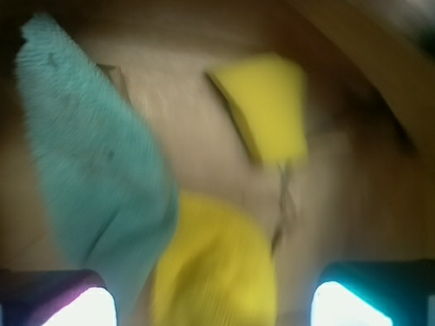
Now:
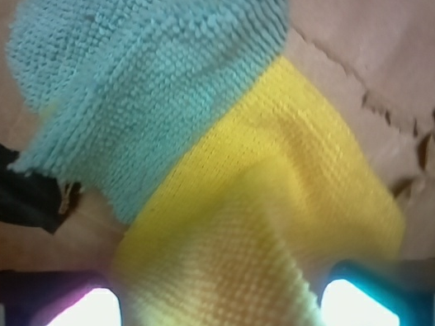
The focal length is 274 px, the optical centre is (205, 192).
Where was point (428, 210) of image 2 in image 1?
[297, 243]
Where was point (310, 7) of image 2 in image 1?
[190, 175]
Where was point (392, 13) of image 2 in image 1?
[234, 158]
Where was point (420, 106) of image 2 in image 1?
[268, 196]
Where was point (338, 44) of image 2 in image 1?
[212, 186]
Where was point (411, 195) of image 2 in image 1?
[283, 239]
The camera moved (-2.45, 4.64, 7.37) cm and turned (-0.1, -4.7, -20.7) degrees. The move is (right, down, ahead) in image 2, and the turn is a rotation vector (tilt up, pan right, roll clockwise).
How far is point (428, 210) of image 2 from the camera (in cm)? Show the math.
Match in image 1: (297, 243)
Lens distortion: too large to triangulate
Depth by eye ≈ 9.4 cm
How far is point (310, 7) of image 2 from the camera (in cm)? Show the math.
Match in image 1: (190, 175)
Lens distortion: too large to triangulate
Depth by eye ≈ 7.9 cm
